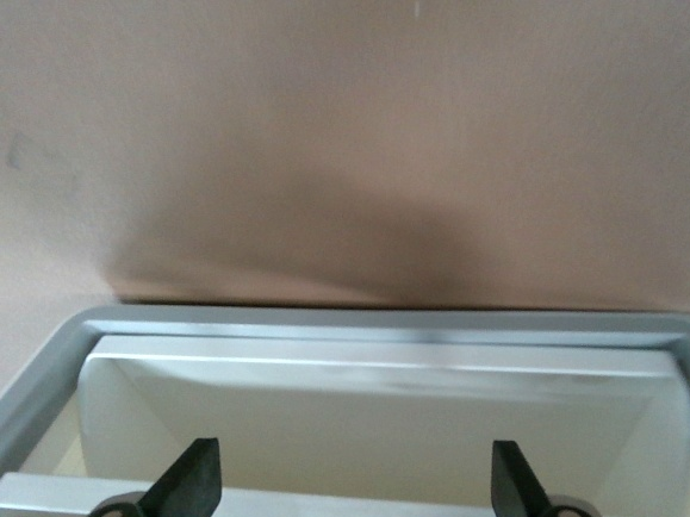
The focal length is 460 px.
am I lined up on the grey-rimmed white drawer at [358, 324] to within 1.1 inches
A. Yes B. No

B.

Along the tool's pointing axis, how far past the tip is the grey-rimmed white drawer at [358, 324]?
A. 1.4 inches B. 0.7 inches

A.

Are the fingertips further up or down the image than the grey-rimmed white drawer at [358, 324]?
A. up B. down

B.

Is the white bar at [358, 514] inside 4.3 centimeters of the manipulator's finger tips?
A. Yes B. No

A.

